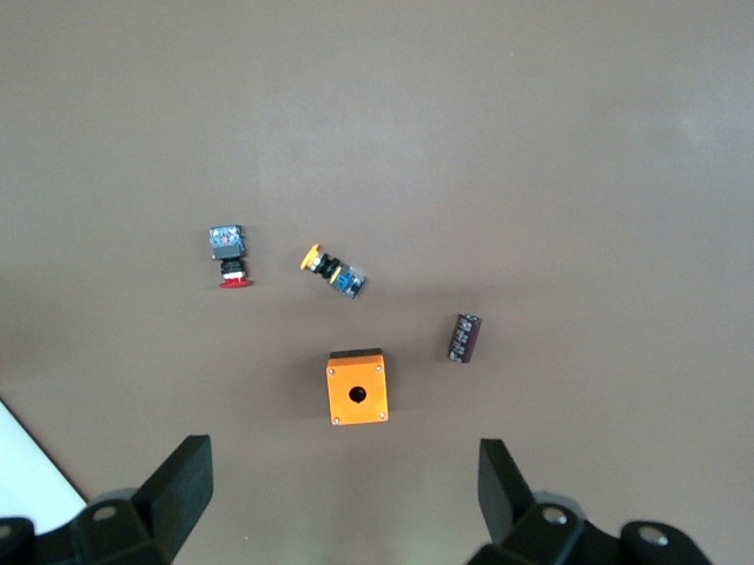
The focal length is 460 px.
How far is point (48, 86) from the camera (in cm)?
55.6
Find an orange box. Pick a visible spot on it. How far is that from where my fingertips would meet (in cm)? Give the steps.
Where the fingertips would meet: pixel (349, 450), depth: about 16.4 cm
Orange box: pixel (357, 383), depth: about 56.9 cm
Ahead = object depth - fingertip depth = 56.9 - 16.4 = 40.5 cm
Right of the fingertips: about -1.7 cm
Down from the fingertips: about 6.4 cm
Total distance = sqrt(ahead^2 + right^2 + down^2) = sqrt(40.5^2 + (-1.7)^2 + 6.4^2) = 41.0 cm
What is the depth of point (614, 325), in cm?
63.0
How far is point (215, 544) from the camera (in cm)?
66.7
